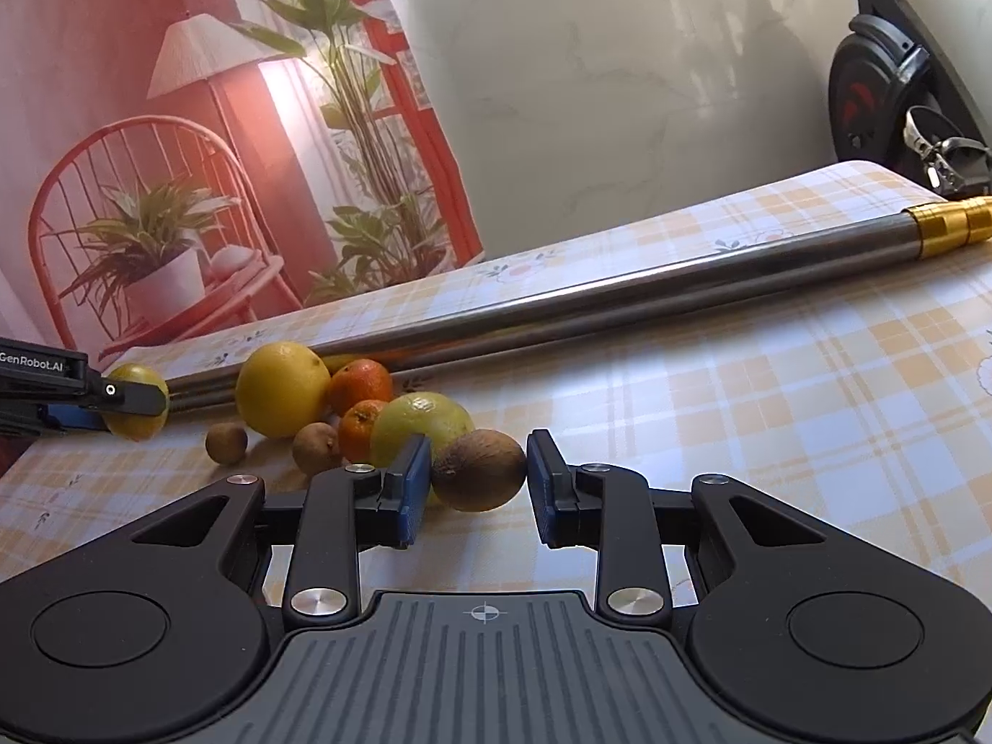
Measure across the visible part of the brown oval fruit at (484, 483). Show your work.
True span ≈ 2.1 cm
Opposite edges: (461, 437), (497, 508)
Apparent span = sqrt((497 - 461)^2 + (508 - 437)^2) = 80 px
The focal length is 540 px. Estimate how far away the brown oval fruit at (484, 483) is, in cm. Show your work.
Depth = focal length * true span / apparent span = 540 * 2.1 / 80 = 14.2 cm
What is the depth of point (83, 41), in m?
0.603
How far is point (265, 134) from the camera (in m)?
0.886
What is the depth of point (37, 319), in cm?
61.1
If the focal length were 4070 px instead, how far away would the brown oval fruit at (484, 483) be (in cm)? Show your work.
Depth = focal length * true span / apparent span = 4070 * 2.1 / 80 = 106.8 cm
